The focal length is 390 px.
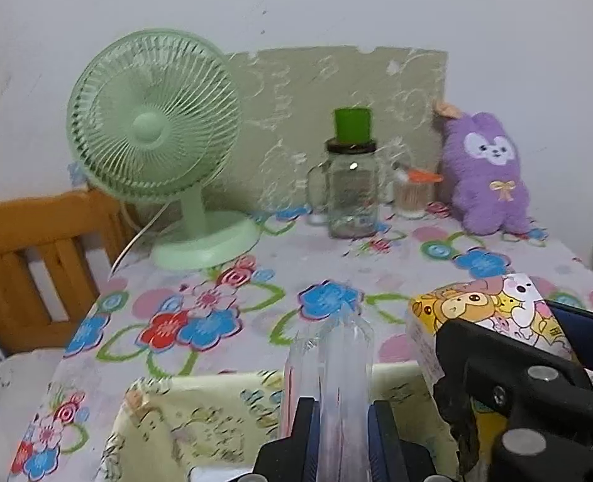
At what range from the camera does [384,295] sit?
0.435 meters

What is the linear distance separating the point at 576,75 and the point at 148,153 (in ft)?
2.525

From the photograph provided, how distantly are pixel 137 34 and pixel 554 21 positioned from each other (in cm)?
69.8

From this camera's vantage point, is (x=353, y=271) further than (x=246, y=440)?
Yes

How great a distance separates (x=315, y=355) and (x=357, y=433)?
3.8 centimetres

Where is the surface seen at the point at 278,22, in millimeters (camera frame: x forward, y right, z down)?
(561, -37, -359)

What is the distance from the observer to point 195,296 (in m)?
0.472

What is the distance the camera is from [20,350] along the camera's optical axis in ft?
2.492

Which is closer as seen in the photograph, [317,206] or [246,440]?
[246,440]

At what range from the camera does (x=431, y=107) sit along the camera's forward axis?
62.6 cm

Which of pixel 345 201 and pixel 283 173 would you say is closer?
pixel 345 201

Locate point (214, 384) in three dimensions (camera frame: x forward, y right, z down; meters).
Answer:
(0.206, -0.048, 0.080)

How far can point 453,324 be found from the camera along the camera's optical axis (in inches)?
4.15

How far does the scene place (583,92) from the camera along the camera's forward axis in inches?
23.21

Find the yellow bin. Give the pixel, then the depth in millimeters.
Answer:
(160,436), 209 millimeters

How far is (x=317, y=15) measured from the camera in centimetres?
55.8

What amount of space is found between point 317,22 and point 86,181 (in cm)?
48.2

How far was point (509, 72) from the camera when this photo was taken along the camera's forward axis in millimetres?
589
